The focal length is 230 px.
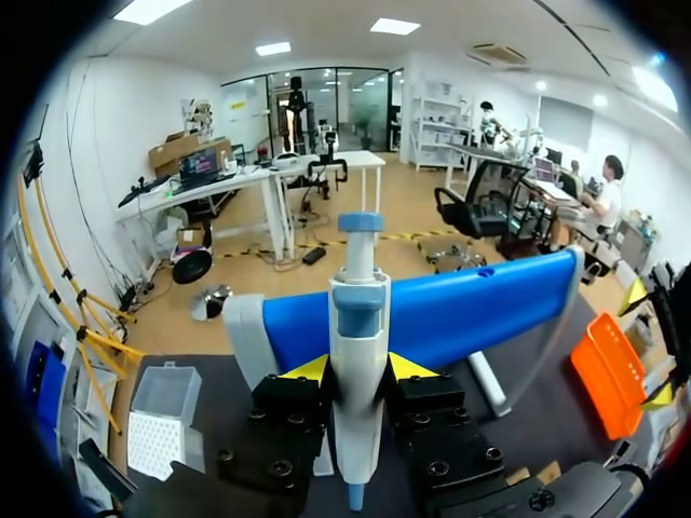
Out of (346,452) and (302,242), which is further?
(302,242)

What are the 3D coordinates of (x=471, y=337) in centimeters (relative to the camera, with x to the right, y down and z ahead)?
(7.9, 4.6, 13.9)

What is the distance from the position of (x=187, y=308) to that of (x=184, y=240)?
0.564 metres

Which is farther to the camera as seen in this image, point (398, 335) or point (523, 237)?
point (523, 237)

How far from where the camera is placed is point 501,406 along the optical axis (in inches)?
10.06

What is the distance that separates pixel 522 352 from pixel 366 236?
451 mm

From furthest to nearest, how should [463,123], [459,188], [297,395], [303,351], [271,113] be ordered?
[271,113], [463,123], [459,188], [303,351], [297,395]

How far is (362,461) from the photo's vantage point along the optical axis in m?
0.089

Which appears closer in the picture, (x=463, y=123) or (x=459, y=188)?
(x=459, y=188)

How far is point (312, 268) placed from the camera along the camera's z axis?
1761mm

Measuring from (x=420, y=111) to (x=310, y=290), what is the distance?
12.607 feet

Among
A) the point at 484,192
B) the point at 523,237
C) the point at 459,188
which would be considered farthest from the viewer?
the point at 459,188

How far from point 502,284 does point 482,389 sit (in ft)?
0.933

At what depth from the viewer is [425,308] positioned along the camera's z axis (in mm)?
122

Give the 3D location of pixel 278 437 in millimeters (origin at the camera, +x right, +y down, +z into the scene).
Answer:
(-25, 54, 56)

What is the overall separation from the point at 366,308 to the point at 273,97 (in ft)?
18.842

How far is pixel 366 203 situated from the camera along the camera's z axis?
2.717m

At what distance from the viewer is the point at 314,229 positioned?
222.5 cm

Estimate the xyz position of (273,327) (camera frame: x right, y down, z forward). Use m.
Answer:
(-0.041, 0.028, 0.105)

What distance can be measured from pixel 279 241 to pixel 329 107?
4.316m

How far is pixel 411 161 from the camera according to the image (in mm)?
4265

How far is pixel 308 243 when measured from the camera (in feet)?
6.659

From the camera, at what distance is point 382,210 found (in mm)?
2552
